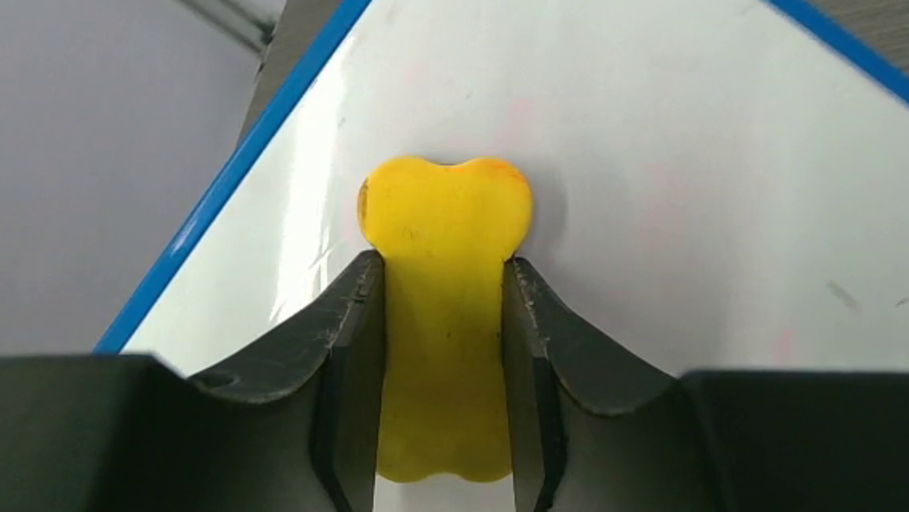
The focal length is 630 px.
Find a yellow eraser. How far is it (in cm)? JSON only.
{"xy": [446, 225], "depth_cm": 13.2}
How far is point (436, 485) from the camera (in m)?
0.141
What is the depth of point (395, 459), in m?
0.135
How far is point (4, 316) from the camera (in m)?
0.435
